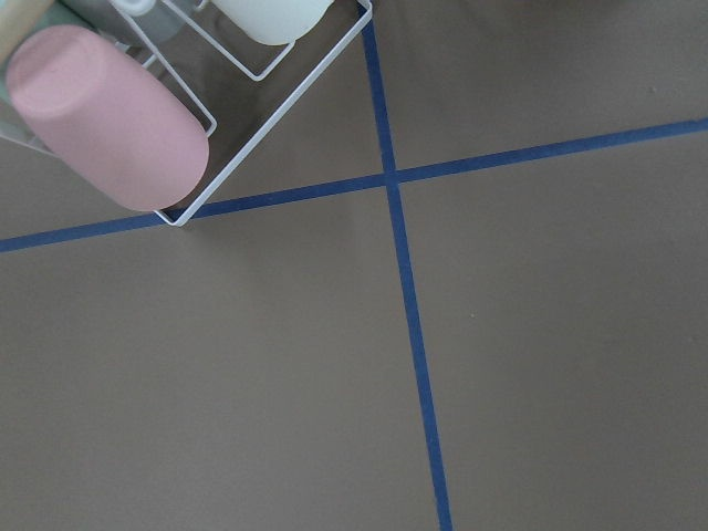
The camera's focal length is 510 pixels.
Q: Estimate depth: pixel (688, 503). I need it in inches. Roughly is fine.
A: 15 inches
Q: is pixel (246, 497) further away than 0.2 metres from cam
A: yep
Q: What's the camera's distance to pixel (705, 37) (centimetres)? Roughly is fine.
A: 39 centimetres
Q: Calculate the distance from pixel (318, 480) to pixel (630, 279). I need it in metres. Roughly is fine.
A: 0.29 metres
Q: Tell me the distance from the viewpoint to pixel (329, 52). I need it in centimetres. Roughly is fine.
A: 40 centimetres
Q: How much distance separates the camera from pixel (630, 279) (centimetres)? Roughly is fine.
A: 40 centimetres
